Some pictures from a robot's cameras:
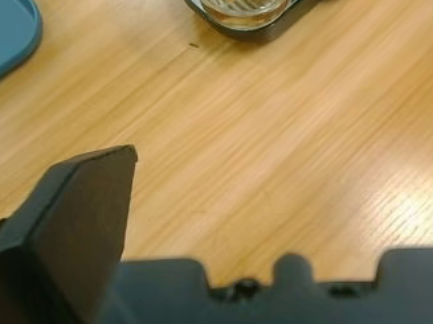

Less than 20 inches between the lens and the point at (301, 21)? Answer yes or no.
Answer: Yes.
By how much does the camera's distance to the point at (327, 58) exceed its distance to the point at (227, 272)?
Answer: 1.6 inches.
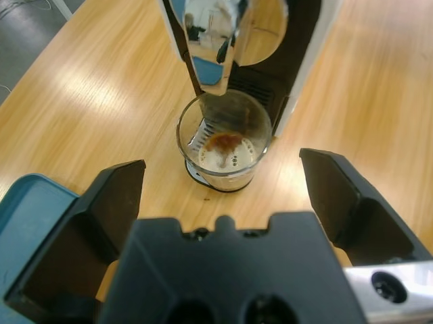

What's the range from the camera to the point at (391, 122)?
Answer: 10.3 inches.
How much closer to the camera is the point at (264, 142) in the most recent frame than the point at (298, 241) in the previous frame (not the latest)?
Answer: 3.6 inches.
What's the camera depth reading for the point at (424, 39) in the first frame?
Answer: 11.1 inches.
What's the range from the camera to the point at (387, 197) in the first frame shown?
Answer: 9.8 inches.
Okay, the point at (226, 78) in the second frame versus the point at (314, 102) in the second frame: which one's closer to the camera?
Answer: The point at (226, 78) in the second frame.
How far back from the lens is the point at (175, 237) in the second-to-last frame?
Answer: 10.2 inches.
